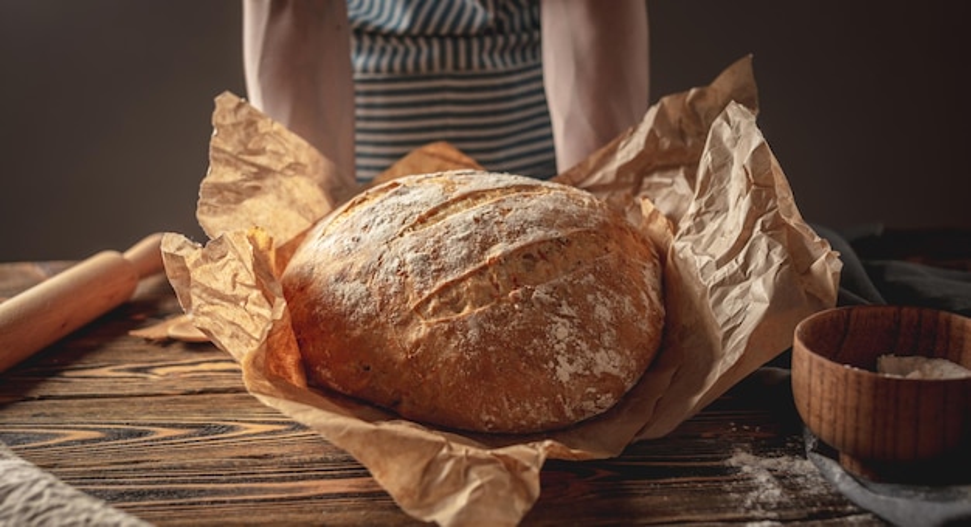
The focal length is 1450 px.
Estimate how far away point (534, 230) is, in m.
0.941
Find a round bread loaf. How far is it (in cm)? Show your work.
Pixel: (478, 301)
Edge pixels: (283, 285), (661, 313)
Size in the image = √((661 - 283)² + (313 - 285)²) = 379 px
Real size ≈ 24.0 cm
Depth = focal length · real size / size in the image = 1450 · 24.0 / 379 = 91.8 cm
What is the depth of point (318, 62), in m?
1.189
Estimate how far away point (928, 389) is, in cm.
78.9
